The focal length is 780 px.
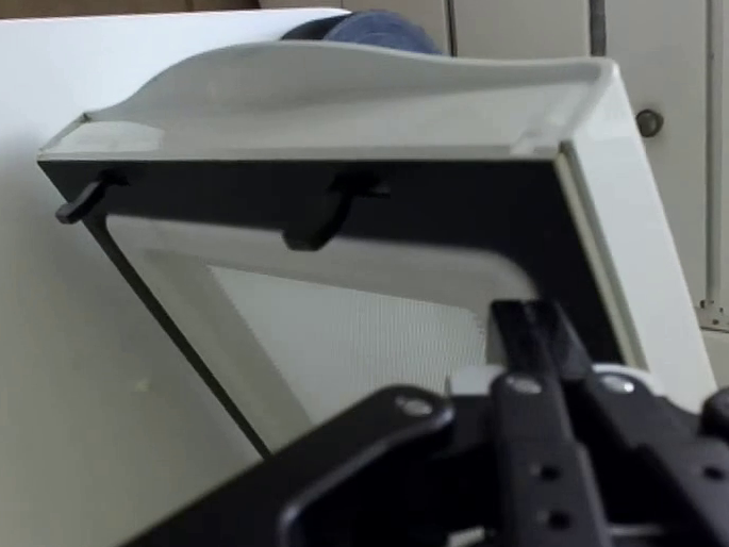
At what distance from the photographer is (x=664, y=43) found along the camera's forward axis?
0.821m

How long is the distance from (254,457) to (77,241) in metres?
0.193

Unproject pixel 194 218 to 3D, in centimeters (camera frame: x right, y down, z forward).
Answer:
(-6.2, -2.0, 28.5)

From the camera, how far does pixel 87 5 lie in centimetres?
114.5

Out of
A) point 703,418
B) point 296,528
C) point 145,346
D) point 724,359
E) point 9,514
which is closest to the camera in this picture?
point 296,528

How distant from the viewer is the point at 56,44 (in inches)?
15.63

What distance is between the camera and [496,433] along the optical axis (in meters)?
0.109

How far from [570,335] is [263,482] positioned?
0.071 metres

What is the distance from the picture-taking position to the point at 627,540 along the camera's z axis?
94mm

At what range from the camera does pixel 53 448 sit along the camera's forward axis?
16.70 inches

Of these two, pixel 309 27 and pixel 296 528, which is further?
pixel 309 27

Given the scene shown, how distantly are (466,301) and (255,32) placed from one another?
32.0cm

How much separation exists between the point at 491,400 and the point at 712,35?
2.595 feet

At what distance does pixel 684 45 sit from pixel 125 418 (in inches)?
26.49

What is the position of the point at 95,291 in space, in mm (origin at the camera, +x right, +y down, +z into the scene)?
(-147, 10, 430)

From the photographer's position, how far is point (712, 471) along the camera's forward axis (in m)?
0.096

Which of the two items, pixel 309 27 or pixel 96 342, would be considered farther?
pixel 309 27

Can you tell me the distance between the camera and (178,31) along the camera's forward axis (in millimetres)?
442

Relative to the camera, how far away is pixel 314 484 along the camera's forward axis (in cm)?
10.1

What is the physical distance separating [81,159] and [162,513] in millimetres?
249

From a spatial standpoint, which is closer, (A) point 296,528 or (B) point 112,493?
(A) point 296,528

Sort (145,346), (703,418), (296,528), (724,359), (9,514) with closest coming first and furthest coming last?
(296,528) < (703,418) < (9,514) < (145,346) < (724,359)

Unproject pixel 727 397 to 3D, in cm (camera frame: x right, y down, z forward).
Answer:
(5.7, 1.9, 12.2)
